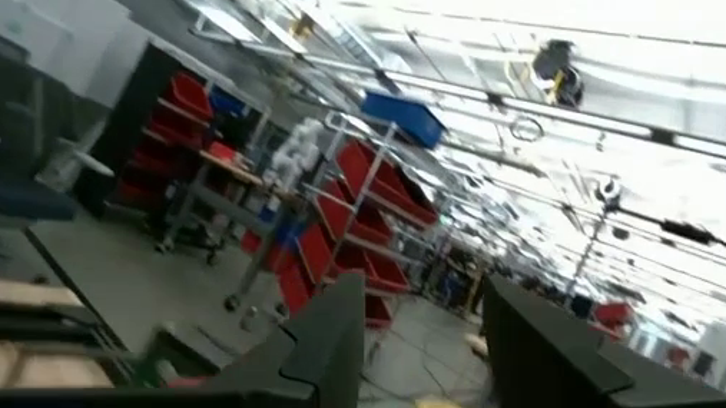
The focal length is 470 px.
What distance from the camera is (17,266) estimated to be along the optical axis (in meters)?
2.55

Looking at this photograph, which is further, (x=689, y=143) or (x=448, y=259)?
(x=448, y=259)

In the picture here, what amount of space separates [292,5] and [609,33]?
3120 mm

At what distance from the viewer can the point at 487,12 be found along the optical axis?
151.51 inches

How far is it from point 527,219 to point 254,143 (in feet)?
10.01

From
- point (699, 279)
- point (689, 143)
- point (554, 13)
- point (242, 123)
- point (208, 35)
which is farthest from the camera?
point (208, 35)

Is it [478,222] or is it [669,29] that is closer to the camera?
[669,29]

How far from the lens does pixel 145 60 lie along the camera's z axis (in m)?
4.46

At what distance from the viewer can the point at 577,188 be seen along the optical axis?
4748 mm

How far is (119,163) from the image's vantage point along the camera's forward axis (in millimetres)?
4193

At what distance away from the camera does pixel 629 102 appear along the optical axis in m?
3.89

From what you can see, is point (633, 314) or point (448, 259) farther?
point (448, 259)

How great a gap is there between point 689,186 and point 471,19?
2.54 metres

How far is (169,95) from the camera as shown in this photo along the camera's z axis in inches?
171.44

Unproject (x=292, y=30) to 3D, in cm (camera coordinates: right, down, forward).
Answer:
(-77.3, -192.7, 521.7)

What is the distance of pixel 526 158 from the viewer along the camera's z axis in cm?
491.8

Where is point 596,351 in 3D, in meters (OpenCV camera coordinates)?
(0.035, 0.022, 0.066)

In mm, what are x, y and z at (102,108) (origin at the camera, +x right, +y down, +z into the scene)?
(-2462, -907, 4487)

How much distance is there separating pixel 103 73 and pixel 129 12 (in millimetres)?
780

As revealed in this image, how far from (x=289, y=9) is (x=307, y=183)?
8.312 ft

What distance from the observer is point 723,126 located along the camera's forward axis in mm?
3578

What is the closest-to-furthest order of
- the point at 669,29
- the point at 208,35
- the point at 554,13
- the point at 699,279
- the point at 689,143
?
the point at 689,143 < the point at 669,29 < the point at 554,13 < the point at 699,279 < the point at 208,35

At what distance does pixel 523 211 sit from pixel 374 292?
7.130 ft
